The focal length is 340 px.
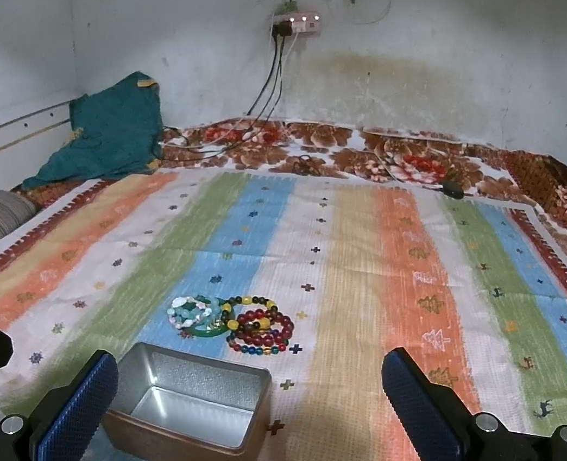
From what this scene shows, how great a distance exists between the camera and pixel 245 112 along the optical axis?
118.4 centimetres

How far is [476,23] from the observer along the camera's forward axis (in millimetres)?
858

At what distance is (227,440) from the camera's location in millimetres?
267

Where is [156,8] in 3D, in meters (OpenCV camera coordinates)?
(-0.470, -0.896, 1.042)

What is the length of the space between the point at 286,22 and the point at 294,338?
98.5 cm

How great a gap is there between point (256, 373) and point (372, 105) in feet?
3.408

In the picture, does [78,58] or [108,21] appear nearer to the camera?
[108,21]

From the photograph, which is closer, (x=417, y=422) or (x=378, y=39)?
(x=417, y=422)

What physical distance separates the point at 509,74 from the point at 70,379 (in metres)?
1.439

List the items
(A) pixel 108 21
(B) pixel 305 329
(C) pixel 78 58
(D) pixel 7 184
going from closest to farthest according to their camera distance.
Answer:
1. (B) pixel 305 329
2. (D) pixel 7 184
3. (A) pixel 108 21
4. (C) pixel 78 58

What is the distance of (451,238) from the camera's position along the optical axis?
63.6 centimetres

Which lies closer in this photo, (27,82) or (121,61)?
(27,82)

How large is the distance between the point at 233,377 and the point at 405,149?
93.3cm

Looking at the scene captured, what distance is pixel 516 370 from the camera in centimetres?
33.4

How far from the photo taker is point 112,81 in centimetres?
120.0

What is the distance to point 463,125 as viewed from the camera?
3.393 feet

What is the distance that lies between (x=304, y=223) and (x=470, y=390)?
44.0 cm

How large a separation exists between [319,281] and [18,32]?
142.4cm

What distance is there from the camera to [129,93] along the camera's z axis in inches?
45.08

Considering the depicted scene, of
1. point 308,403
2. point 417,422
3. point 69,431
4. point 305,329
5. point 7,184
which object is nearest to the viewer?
point 69,431

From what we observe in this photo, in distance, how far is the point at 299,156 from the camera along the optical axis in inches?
40.31

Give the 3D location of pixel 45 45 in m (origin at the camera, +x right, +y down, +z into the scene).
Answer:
(-0.960, -0.818, 0.974)

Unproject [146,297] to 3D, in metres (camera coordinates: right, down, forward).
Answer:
(-0.202, 0.097, 0.459)
